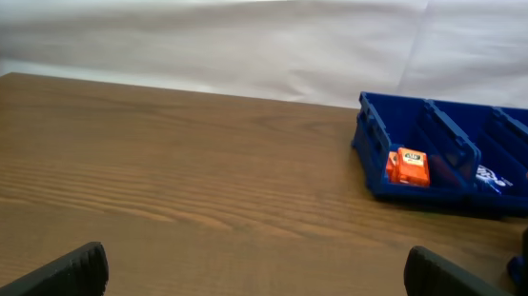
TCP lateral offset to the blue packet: Right: 0.29 m.
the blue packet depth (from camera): 0.39 m.
